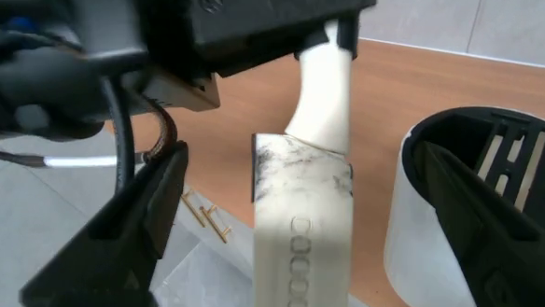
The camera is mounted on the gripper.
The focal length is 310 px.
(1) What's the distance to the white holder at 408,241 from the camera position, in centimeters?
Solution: Estimated at 28.4 cm.
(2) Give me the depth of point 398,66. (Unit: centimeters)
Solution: Around 76.5 cm.
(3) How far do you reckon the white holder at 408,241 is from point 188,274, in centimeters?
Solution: Around 133.5 cm.
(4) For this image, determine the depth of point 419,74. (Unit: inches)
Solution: Around 28.4 in.
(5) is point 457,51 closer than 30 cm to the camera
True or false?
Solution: False.
